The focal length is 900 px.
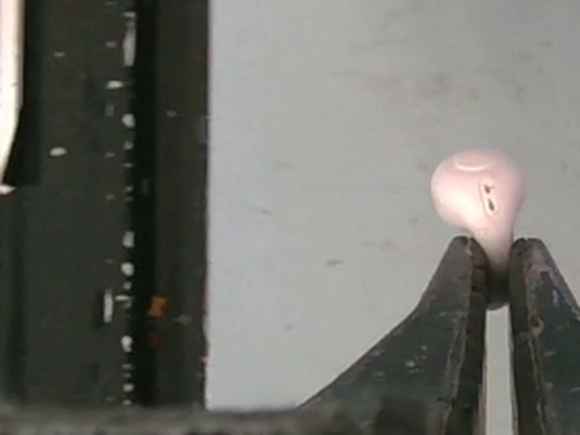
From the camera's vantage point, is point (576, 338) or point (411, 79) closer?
point (576, 338)

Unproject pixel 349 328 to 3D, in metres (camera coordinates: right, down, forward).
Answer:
(0.029, 0.052, 0.428)

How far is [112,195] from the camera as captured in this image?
43.2 cm

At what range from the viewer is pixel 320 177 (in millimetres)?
427

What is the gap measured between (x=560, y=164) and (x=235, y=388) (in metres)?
0.18

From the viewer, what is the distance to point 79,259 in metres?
0.43

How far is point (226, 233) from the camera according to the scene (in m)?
0.43

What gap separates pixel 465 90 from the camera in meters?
0.42

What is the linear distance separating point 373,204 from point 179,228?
9.2cm

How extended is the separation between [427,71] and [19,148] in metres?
0.19

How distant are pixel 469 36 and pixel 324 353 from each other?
165mm

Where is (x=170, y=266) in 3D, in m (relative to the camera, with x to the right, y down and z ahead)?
(-0.053, 0.022, 0.443)

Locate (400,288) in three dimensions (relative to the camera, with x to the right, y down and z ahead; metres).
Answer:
(0.053, 0.034, 0.425)

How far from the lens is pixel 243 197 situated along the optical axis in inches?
16.91

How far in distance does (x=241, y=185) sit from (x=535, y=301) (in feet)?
1.07

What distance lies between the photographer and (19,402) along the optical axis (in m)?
0.44

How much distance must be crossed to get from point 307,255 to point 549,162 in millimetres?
123

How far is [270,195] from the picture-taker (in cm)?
42.9

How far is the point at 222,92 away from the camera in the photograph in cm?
42.9
